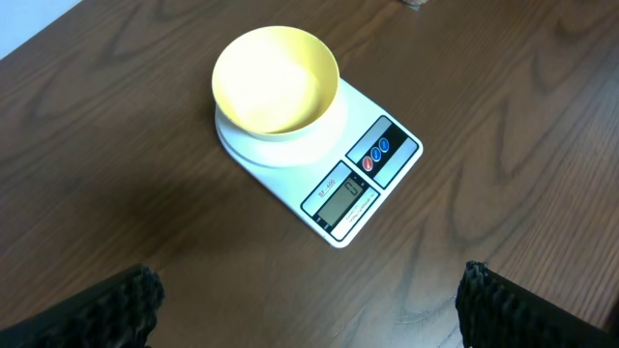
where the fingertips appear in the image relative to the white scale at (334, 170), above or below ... below
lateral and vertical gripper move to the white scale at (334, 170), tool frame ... right: 23 mm, then down: 69 mm
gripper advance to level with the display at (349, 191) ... 213 mm
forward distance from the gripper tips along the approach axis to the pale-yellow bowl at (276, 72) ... 277 mm
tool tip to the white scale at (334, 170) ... 238 mm
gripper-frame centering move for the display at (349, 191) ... right: 39 mm, then down: 87 mm
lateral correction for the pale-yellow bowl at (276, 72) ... left
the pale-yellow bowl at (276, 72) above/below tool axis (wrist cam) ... up: 22 mm
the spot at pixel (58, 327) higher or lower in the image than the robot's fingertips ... lower
